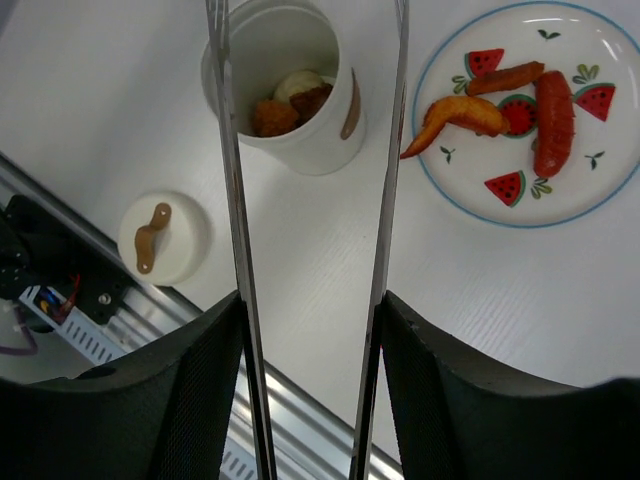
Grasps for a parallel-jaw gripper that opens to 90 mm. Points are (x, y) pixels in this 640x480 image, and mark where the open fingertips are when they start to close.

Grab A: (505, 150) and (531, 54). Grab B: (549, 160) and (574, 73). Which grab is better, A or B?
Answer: A

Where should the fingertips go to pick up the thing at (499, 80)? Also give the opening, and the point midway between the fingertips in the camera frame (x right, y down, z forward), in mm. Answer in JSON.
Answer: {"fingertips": [[481, 150], [496, 60]], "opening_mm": 85, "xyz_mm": [159, -130, 366]}

